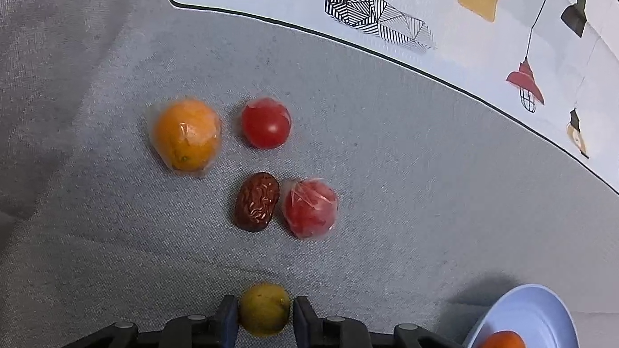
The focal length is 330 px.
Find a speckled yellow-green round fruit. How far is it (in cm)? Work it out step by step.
Pixel: (263, 314)
Edges: (262, 337), (266, 282)
Size in the image = √((266 − 262)² + (337 − 282)²) = 55 px
Real size ≈ 2.5 cm
Depth = focal length × real size / size in the image = 330 × 2.5 / 55 = 15.0 cm
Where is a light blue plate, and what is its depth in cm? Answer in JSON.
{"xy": [529, 310], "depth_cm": 20.0}
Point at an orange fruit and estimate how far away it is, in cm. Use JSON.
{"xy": [504, 346], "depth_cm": 16.8}
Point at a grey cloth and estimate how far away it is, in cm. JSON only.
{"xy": [55, 225], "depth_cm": 16.0}
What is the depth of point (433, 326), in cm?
19.1
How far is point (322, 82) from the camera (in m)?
0.23
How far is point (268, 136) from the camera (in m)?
0.19
